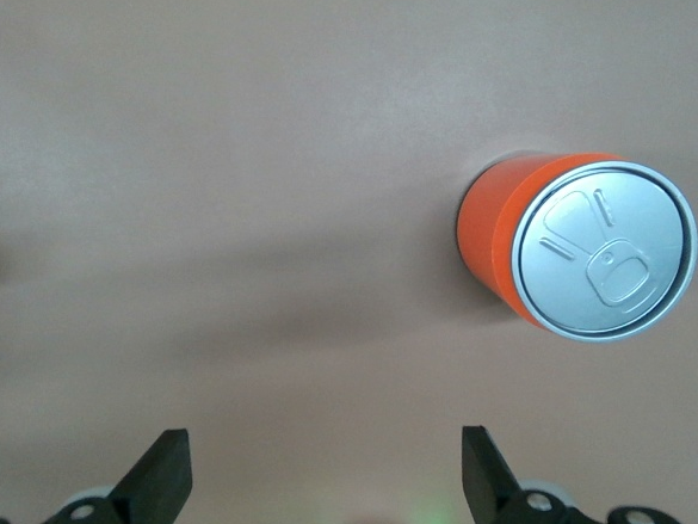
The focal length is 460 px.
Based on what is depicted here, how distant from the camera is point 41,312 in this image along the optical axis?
0.641 m

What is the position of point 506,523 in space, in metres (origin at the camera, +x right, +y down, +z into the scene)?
(0.034, 0.057, 0.098)

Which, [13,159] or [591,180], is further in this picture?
[13,159]

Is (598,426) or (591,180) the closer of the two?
(591,180)

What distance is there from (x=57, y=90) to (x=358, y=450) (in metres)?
0.627

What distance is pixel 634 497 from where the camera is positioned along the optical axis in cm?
67.6

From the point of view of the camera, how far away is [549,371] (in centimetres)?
64.0

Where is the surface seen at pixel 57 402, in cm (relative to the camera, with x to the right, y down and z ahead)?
(-42.3, 20.5, 67.0)

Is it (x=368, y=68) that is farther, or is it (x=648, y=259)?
(x=368, y=68)

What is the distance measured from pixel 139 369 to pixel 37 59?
16.54 inches

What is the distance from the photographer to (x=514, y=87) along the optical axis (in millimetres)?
564

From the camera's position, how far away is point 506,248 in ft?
1.368

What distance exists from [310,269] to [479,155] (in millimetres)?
262

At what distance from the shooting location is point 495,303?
62.3 centimetres

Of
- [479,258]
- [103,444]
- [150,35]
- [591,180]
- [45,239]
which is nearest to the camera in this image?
[591,180]

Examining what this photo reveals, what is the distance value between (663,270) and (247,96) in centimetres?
49.3

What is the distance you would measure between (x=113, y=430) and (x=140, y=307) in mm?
198

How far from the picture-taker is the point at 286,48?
56.3 centimetres

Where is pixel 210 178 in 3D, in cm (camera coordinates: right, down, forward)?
(-17.8, -10.8, 59.8)

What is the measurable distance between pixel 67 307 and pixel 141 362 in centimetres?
12.5

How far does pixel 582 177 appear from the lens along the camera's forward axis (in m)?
0.397

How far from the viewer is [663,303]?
1.366ft

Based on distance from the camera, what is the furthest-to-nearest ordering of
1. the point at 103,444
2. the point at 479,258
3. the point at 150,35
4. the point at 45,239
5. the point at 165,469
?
the point at 103,444
the point at 45,239
the point at 150,35
the point at 479,258
the point at 165,469
